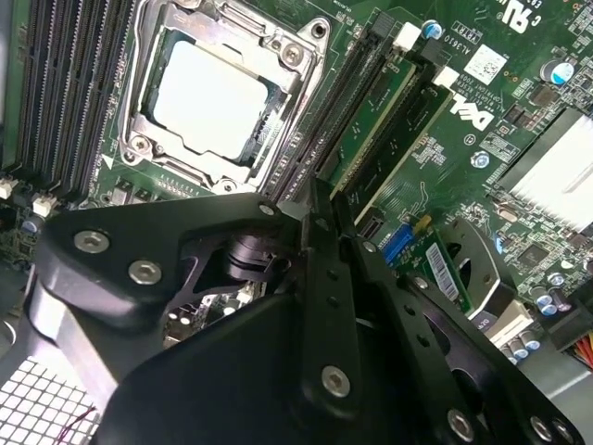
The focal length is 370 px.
Along the viewing direction, how far away is the CPU socket at (218, 103)? Around 160 millimeters
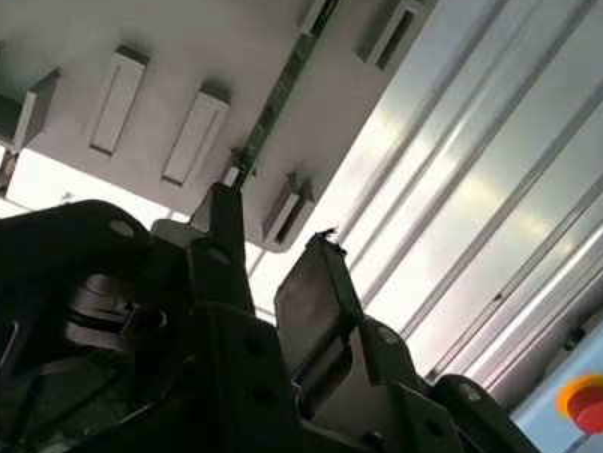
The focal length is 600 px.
Along the viewing direction, how far away is the spot at pixel (320, 440)? Around 87 millimeters
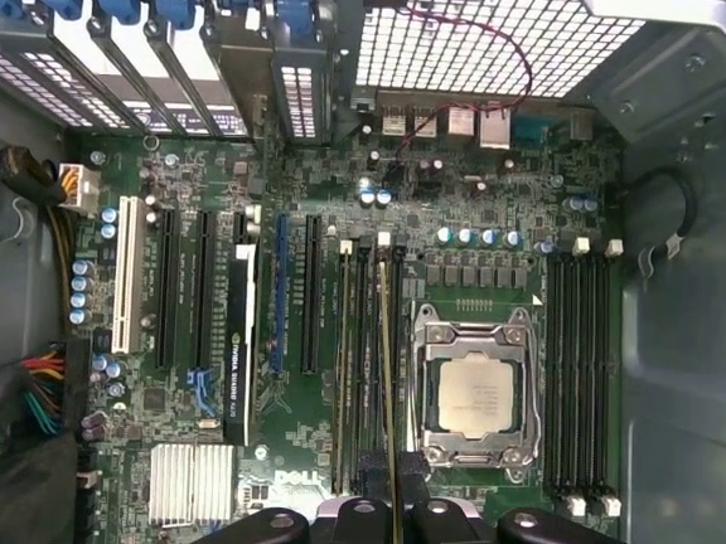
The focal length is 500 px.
Along the viewing direction, how far away is the CPU socket at (477, 396)? Around 284 millimeters
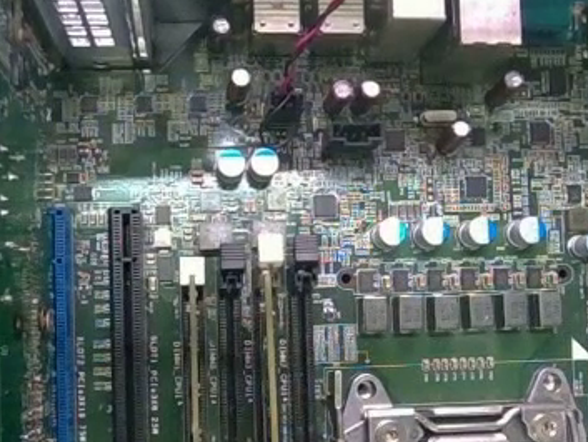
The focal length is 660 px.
Along the viewing direction, how far away is the motherboard at (373, 159)? Around 202 millimeters
